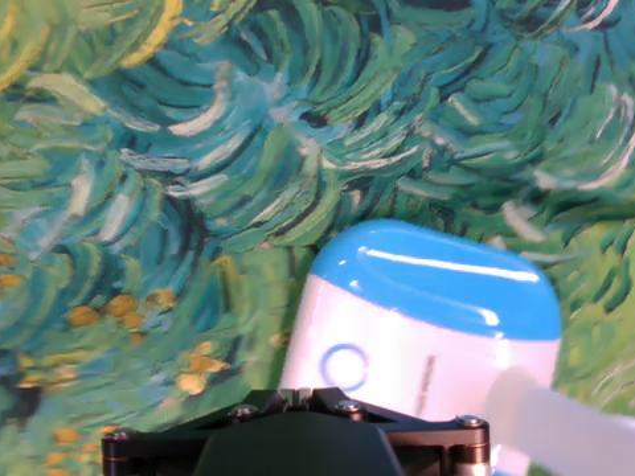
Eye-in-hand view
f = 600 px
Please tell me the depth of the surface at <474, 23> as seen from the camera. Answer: 36.1 centimeters
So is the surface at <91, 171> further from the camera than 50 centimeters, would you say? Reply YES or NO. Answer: NO
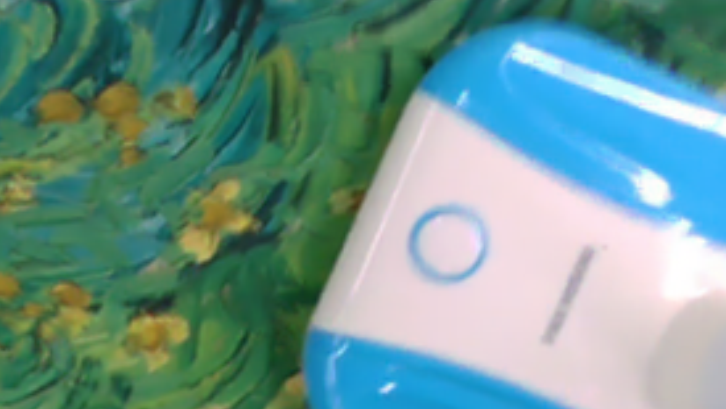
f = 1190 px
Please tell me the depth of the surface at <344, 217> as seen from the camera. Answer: 43.9 centimeters
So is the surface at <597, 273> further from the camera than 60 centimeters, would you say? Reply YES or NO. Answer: NO
